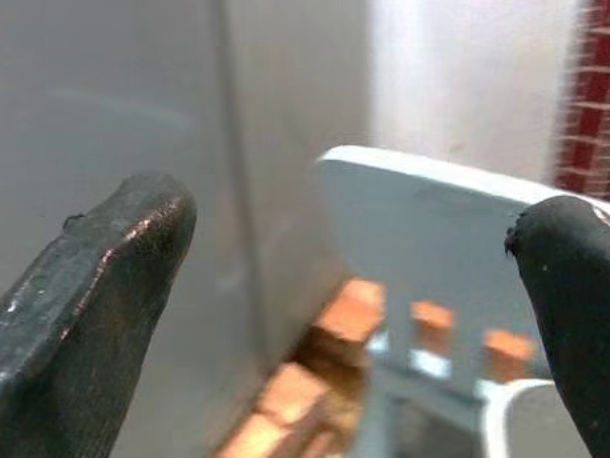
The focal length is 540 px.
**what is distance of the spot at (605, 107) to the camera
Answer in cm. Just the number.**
70.2

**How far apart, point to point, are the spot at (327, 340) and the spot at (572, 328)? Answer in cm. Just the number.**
88.6

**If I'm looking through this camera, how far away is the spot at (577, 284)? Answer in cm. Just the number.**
8.2

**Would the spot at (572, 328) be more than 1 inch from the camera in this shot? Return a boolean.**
true

